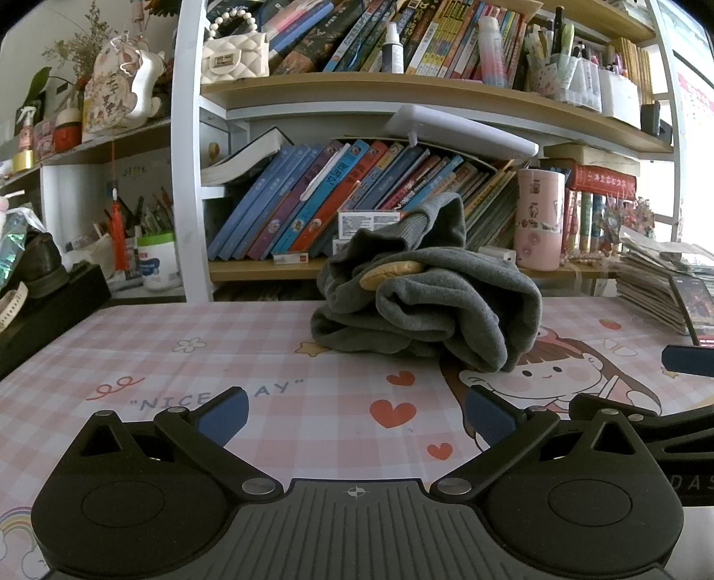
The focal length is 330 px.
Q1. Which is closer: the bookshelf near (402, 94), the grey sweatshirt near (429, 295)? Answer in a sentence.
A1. The grey sweatshirt is nearer.

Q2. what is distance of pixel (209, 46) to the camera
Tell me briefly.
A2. Maybe 352 mm.

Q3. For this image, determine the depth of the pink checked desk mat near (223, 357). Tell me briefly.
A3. Around 314 mm.

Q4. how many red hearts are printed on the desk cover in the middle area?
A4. there are three red hearts.

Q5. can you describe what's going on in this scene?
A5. a black gripper is open over a desk with a pink and white checked cover that has cartoon drawings on it. a crumpled grey piece of fabric sits toward the back of the desk. behind it are shelves packed with books, pens, bottles and other bits and pieces.

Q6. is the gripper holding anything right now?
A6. no, nothing

